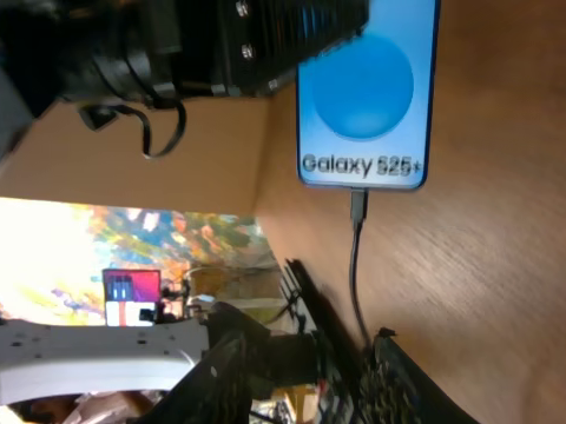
From the lens, the spot at (x=348, y=141) is about 21.6 centimeters away.
From the camera's viewpoint, the farther of the spot at (x=381, y=298) and the spot at (x=28, y=313) is the spot at (x=28, y=313).
Measured from the camera, the closer of the spot at (x=22, y=310) and the spot at (x=158, y=84) is the spot at (x=158, y=84).
The spot at (x=339, y=289) lies at roughly 49.0 centimeters from the camera.
The camera's distance to the spot at (x=526, y=192) comes out to 24.0 centimeters.
